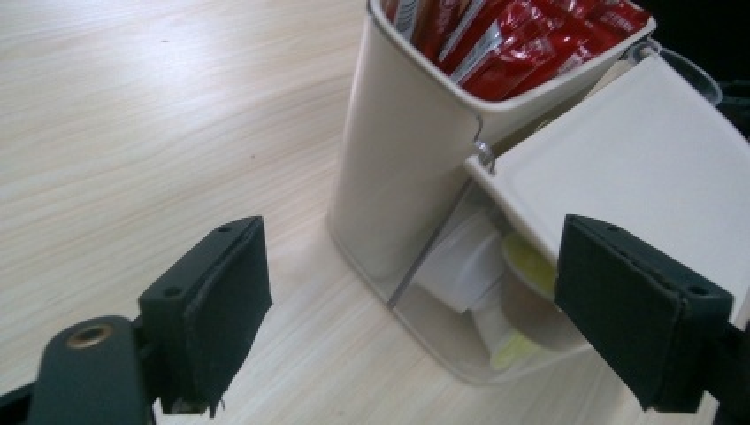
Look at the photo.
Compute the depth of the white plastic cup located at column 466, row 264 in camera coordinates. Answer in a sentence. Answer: Along the camera's viewing axis, the white plastic cup located at column 466, row 264 is 0.168 m out.
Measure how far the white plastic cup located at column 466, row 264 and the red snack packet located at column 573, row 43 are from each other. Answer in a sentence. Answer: Measured in 3D, the distance from the white plastic cup located at column 466, row 264 to the red snack packet located at column 573, row 43 is 0.093 m.
